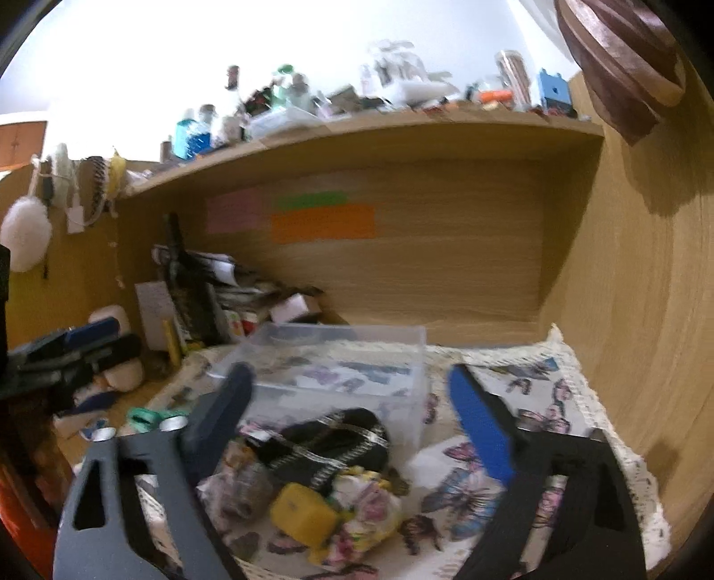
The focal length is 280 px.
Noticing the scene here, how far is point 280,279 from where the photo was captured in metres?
0.560

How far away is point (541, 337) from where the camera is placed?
412 millimetres

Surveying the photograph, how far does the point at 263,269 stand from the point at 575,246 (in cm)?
57.3

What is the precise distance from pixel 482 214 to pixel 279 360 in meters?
0.435

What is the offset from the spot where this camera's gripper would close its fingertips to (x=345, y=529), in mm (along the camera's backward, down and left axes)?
(-4, 118, 5)

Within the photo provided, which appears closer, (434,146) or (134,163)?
(434,146)

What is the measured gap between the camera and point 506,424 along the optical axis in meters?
0.069

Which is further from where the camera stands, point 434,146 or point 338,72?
point 338,72

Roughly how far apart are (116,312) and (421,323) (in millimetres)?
567

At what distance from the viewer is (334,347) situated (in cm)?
45.2

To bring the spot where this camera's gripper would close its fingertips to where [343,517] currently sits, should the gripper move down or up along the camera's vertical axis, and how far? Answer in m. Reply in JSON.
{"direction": "down", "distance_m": 0.120}

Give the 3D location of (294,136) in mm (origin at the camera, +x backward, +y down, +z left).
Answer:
(-260, -174, 62)

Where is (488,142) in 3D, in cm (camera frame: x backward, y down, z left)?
(-27.7, -19.5, -17.4)

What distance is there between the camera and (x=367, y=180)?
1.510 feet

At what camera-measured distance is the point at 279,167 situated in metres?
0.382

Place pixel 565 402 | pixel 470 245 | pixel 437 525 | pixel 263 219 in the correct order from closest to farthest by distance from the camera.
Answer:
1. pixel 437 525
2. pixel 565 402
3. pixel 470 245
4. pixel 263 219

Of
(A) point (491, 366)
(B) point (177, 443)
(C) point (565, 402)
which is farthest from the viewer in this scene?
(A) point (491, 366)

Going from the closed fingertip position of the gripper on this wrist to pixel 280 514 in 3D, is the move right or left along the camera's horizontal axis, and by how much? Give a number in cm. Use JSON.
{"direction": "left", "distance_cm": 5.4}

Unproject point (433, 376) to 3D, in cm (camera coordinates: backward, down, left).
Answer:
(-37.8, 11.8, -12.0)

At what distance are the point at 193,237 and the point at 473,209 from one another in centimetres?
62.2

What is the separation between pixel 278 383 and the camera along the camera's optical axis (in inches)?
15.71

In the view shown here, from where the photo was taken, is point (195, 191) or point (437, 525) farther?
point (195, 191)

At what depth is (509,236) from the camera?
0.422 meters

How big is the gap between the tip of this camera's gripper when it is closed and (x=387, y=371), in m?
0.298

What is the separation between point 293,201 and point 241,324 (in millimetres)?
252

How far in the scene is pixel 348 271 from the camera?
1.705ft

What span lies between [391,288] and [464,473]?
353mm
